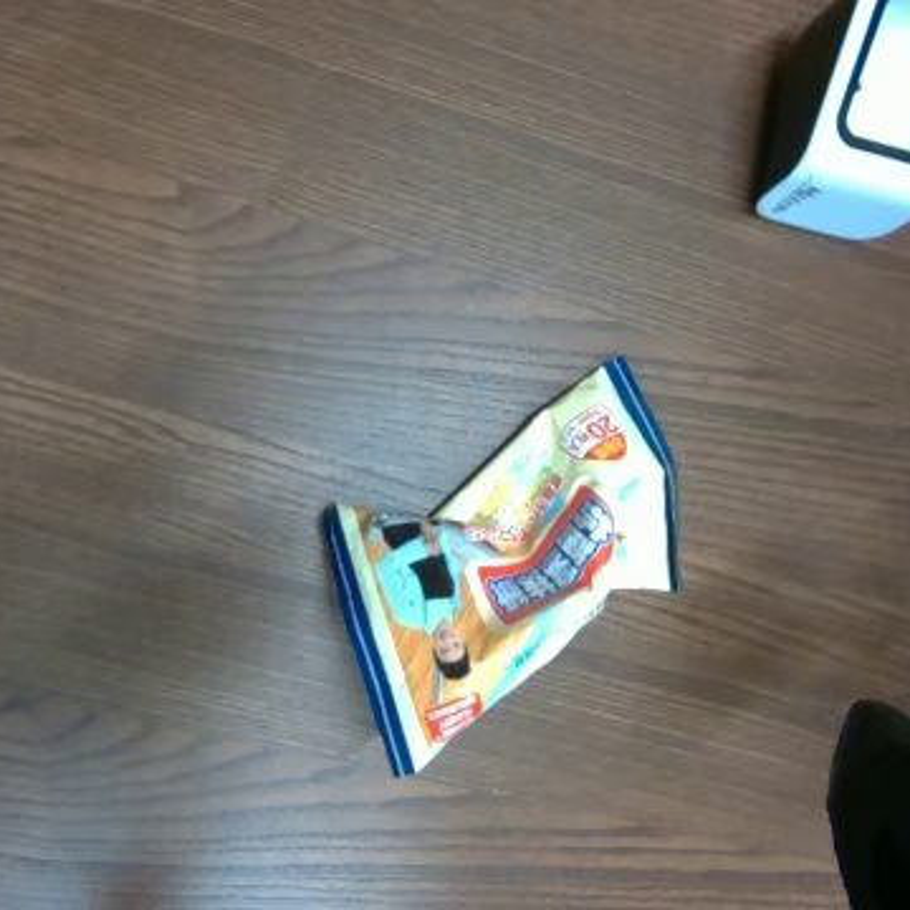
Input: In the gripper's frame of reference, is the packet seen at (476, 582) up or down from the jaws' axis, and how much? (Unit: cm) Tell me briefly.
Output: It's 16.8 cm down in the gripper's frame.
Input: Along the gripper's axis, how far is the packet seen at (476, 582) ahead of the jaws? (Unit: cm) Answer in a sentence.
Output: In the pointing direction, the distance still to close between the jaws and the packet seen at (476, 582) is 27.5 cm.
